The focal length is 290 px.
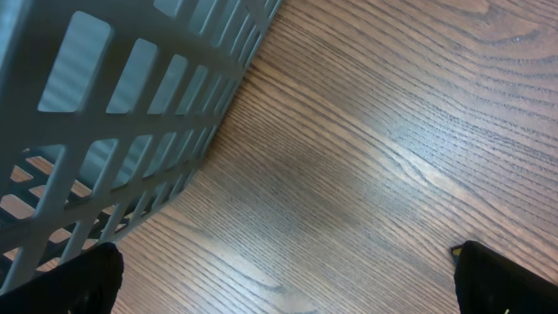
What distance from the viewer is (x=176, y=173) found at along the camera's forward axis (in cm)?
18.5

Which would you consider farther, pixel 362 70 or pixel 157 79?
pixel 362 70

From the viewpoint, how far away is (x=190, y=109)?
0.152m

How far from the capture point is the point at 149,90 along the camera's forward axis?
4.19 inches

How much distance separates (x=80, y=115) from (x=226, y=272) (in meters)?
0.227

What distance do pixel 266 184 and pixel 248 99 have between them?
76 millimetres

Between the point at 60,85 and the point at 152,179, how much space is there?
194 mm

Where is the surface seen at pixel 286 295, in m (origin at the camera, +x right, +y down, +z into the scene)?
(0.007, 0.127, 0.267)

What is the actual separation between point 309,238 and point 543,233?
18.1 cm

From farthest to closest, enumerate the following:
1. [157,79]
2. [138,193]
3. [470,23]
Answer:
[470,23] → [138,193] → [157,79]

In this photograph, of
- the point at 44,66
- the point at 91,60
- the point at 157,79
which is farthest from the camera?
the point at 91,60

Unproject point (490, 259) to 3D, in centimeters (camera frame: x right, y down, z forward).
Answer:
(5.9, 2.8, 8.0)

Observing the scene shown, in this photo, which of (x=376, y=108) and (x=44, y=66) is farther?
(x=376, y=108)

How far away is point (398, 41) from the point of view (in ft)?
0.755

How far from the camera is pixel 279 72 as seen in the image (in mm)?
249

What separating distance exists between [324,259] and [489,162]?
154 mm

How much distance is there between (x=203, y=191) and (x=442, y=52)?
0.232 m

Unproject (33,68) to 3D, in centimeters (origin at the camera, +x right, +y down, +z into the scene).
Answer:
(-5.4, -2.0, 6.4)

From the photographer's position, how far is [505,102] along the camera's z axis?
0.723 feet

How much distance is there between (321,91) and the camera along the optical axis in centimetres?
24.5

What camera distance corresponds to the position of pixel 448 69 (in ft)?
0.740

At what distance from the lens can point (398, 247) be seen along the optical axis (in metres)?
0.245
